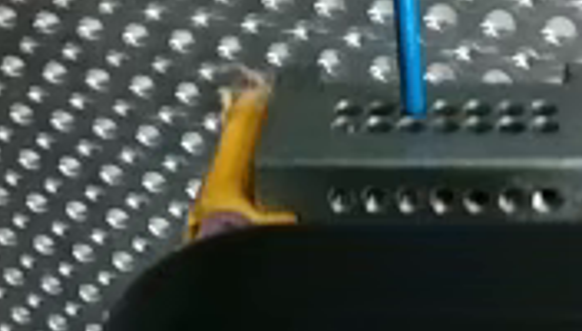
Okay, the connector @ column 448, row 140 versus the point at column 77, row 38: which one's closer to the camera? the connector @ column 448, row 140
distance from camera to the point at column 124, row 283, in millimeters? 441 mm
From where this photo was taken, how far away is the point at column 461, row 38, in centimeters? 33 cm
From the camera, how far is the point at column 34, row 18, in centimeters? 40 cm
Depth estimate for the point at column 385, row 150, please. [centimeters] 11 cm
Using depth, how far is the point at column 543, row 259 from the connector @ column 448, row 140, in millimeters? 35 mm
